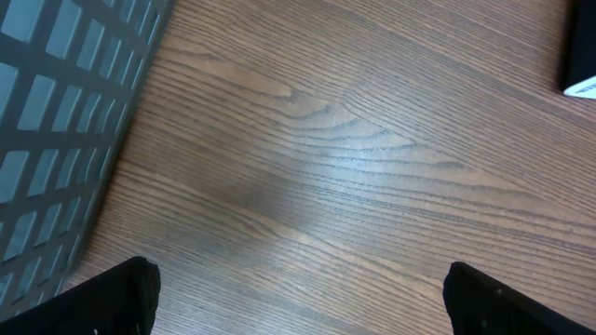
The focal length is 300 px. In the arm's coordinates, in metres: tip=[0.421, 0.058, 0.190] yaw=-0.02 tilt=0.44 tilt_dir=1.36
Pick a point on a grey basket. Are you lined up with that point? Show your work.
Grey basket: at (79, 43)
Going straight down, the gripper lands at: (279, 197)
Error right in the picture: about -0.105 m
Error up in the picture: about 0.094 m
Picture right, in the arm's axes = (cos(yaw), sin(yaw)) = (cos(-0.02), sin(-0.02)) = (1.000, -0.020)
Picture up, in the arm's axes = (-sin(yaw), cos(yaw)) = (0.020, 1.000)
Move = error right * picture right + error up * picture up = -0.105 * (1.000, -0.020) + 0.094 * (0.020, 1.000) = (-0.103, 0.096) m
Target = tip + move = (0.421, 0.058) + (-0.103, 0.096) = (0.318, 0.154) m
Distance to move = sqrt((-0.103)^2 + 0.096^2) = 0.141 m
Lined up (within 0.02 m)? 0.141 >= 0.02, so no
